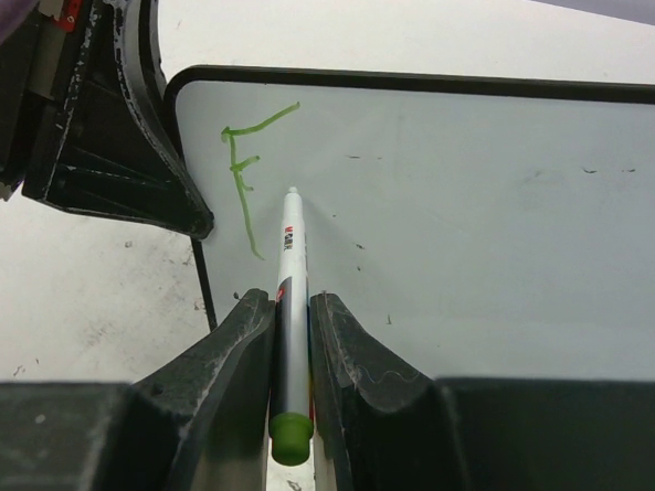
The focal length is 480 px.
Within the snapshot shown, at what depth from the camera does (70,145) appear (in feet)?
0.628

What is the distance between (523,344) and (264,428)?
0.180m

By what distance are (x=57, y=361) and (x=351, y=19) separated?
0.466 m

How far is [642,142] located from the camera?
178mm

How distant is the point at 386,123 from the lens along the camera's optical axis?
0.628 ft

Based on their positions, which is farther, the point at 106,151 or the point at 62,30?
the point at 106,151

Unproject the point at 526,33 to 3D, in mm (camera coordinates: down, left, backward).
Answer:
(-222, -208, -509)

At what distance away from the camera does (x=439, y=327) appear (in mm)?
250

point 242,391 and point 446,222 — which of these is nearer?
point 242,391

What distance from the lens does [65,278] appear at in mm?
404

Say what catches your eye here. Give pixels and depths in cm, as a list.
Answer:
- white marker [291,254]: 16.7 cm

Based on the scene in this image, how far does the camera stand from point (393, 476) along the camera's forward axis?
4.5 centimetres

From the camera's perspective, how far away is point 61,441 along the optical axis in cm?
2.9

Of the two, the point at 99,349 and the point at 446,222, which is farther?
the point at 99,349

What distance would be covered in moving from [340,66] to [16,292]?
384mm

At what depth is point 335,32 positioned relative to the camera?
0.541m

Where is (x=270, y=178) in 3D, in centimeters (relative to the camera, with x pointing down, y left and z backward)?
(-3.1, 2.6, -21.6)

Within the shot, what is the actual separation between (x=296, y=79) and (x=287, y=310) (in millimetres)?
99
